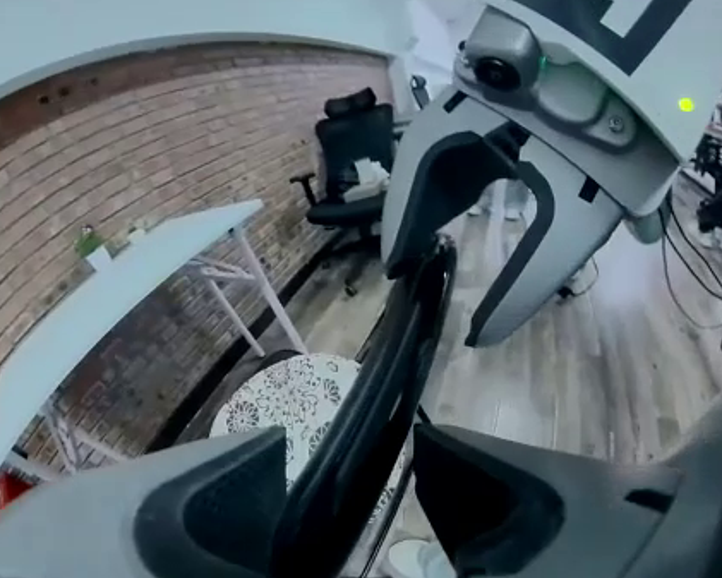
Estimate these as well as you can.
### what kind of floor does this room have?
light wood-look planks

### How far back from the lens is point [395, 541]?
About 54.3 centimeters

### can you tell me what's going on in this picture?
two grey gripper claws with black pads are around a dark, glossy strip-like object in a room with a brick wall, a long pale table, a patterned round surface and a black office chair.

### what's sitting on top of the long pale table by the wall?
a small green plant in a white pot

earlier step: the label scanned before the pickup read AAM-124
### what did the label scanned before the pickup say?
AAM-124

